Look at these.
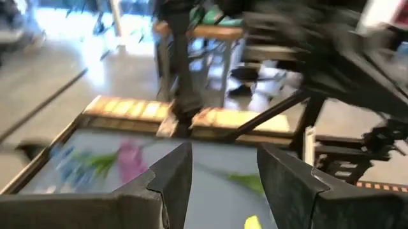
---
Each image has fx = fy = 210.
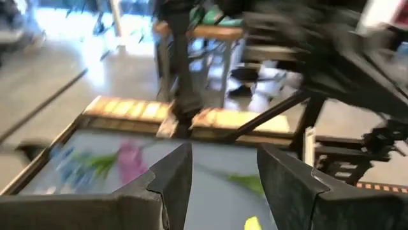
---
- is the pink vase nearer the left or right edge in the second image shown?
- left
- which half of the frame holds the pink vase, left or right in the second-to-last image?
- left
